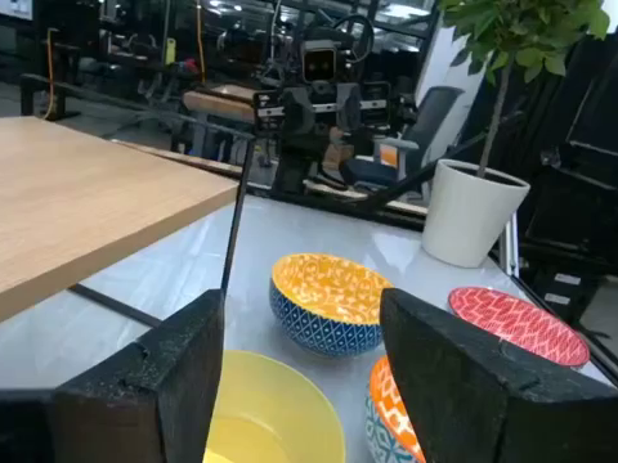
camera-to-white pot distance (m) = 0.630
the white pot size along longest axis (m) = 0.167
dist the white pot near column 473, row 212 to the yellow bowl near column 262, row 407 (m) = 0.489
